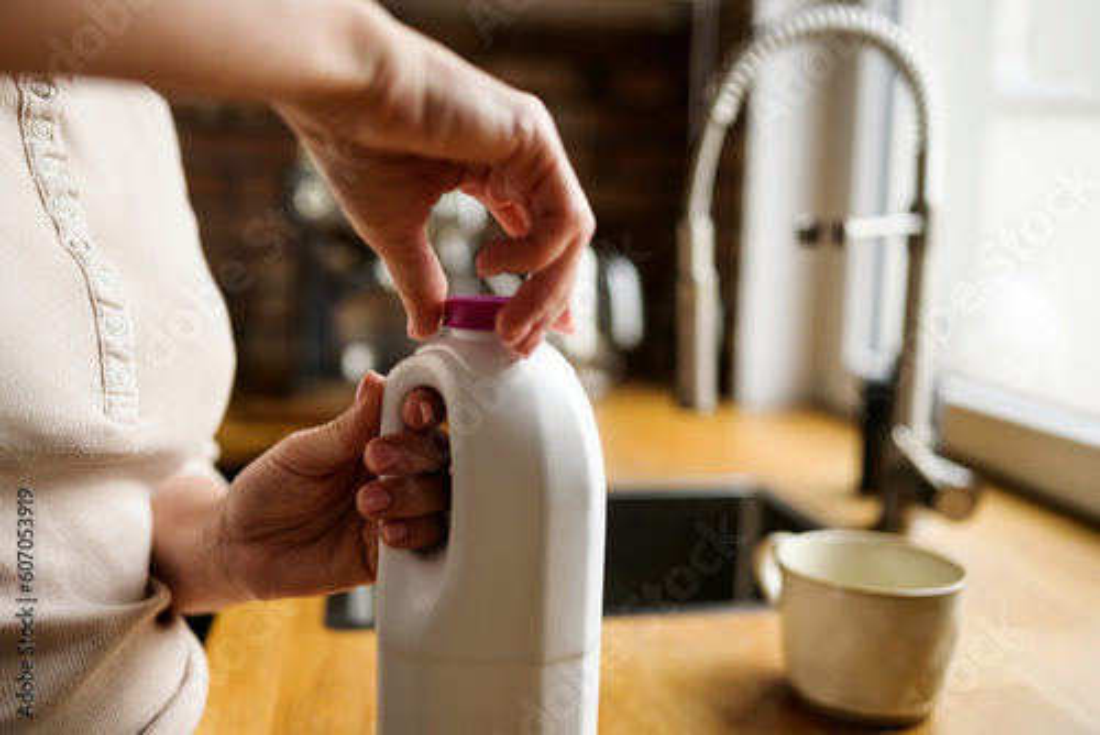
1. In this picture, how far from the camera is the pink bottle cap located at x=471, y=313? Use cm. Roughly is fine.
73
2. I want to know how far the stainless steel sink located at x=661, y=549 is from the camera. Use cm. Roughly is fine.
140
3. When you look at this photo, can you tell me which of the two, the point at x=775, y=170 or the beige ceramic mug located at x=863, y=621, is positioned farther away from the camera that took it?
point at x=775, y=170
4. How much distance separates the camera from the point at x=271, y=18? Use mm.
619
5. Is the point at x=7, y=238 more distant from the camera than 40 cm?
Yep
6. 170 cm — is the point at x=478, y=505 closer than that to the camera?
Yep
